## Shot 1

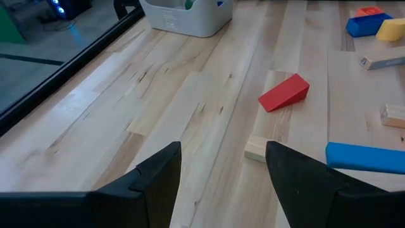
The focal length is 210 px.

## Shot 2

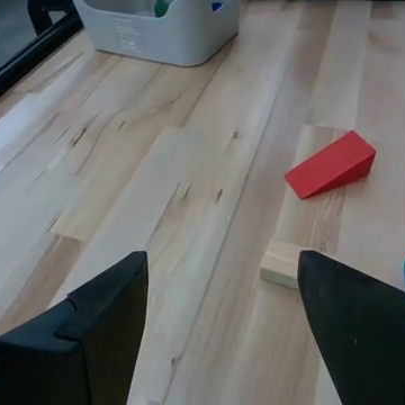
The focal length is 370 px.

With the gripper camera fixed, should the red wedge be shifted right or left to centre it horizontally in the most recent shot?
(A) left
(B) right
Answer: A
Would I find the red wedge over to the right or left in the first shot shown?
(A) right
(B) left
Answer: A
